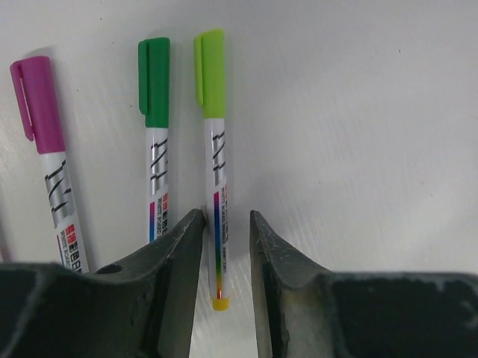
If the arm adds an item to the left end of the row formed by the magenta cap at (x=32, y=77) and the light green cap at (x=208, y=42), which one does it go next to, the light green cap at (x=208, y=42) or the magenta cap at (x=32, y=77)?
The magenta cap.

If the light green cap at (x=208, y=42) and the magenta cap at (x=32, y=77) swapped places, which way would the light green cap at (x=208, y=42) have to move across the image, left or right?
Left.

